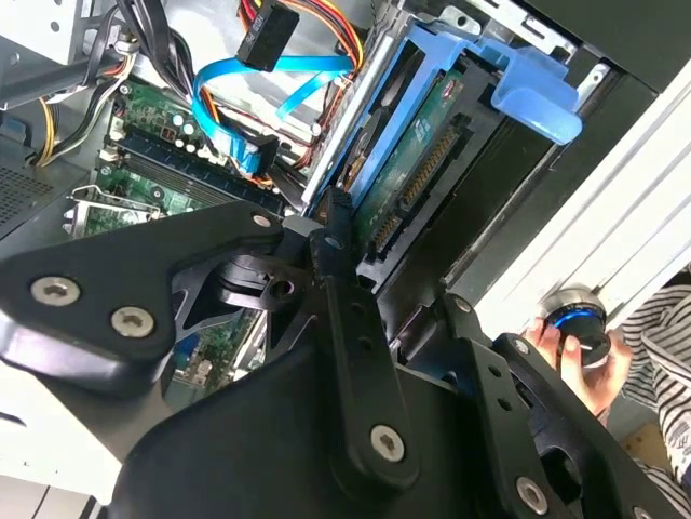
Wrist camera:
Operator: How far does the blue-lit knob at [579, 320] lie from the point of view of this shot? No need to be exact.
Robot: It's 42 cm away.
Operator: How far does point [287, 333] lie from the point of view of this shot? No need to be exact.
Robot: It's 10 cm away.
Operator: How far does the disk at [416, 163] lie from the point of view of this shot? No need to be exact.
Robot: It's 12 cm away.
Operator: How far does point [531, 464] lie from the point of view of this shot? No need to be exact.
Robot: It's 7 cm away.
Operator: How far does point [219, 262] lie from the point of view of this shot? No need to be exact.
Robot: It's 9 cm away.
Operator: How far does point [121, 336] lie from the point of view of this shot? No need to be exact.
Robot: It's 6 cm away.
